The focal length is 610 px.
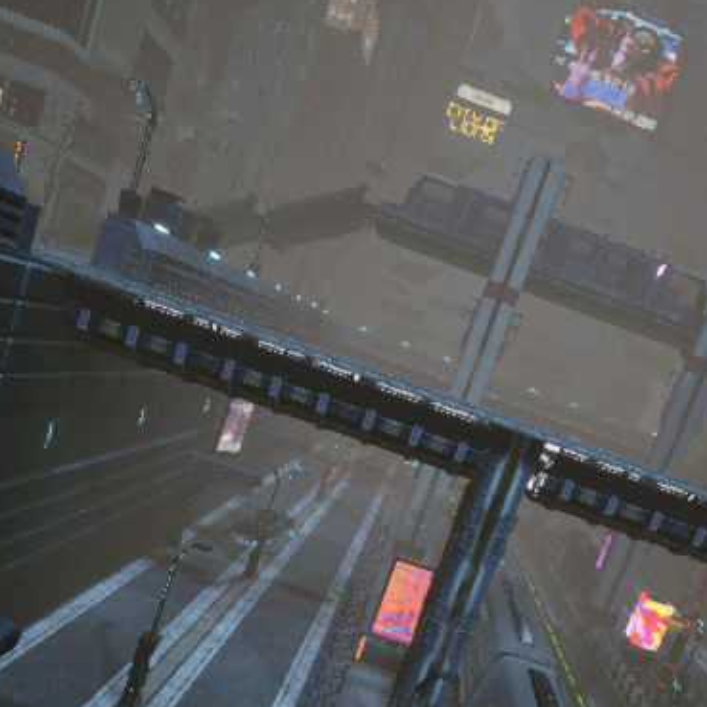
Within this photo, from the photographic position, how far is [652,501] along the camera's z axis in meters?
15.6

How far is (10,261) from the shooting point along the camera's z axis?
1586cm

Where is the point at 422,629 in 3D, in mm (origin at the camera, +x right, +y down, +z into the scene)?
(2169, 8644, 17923)

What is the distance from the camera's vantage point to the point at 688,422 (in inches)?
1466

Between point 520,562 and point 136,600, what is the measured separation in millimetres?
35785

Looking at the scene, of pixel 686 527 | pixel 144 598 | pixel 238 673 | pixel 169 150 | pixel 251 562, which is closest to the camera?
pixel 686 527

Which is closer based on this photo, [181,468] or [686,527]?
[686,527]

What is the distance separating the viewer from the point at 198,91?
66.1m

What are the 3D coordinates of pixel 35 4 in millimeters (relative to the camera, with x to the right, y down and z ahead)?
(-19645, -21567, 46845)

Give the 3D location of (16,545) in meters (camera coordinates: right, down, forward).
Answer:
(-9.82, 5.86, 19.16)

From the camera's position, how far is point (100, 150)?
53.1m

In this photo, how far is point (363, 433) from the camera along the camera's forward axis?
1697cm

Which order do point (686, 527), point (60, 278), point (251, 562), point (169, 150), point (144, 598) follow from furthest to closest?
point (169, 150), point (251, 562), point (144, 598), point (60, 278), point (686, 527)

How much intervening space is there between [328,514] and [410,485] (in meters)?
21.2

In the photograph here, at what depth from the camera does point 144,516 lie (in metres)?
27.9

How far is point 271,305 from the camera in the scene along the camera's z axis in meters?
38.1

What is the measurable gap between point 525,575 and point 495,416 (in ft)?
117

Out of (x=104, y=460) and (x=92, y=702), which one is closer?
(x=92, y=702)

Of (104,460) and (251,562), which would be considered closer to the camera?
(104,460)

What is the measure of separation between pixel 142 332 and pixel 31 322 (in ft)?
8.26

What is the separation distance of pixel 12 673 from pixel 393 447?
13.4 metres

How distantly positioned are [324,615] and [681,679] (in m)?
18.2

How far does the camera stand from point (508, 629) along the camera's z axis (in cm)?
2423
